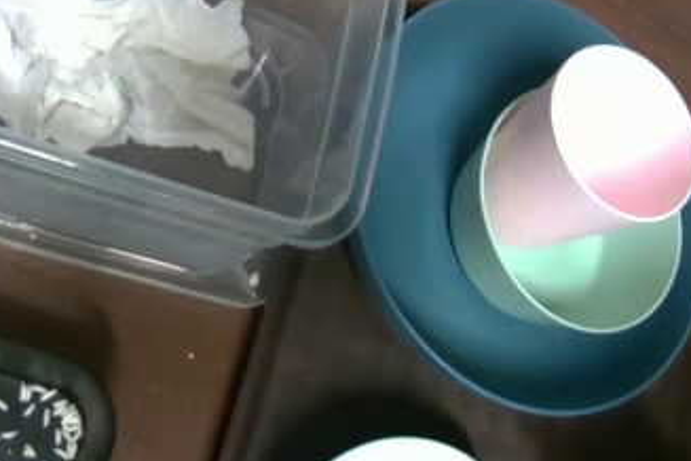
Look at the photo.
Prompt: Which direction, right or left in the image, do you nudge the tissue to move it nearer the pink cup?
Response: Right

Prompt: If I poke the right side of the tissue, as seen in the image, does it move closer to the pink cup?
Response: No

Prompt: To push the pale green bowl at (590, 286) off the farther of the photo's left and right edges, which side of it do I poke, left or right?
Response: Right

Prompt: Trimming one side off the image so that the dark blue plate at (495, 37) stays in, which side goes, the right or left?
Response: Left

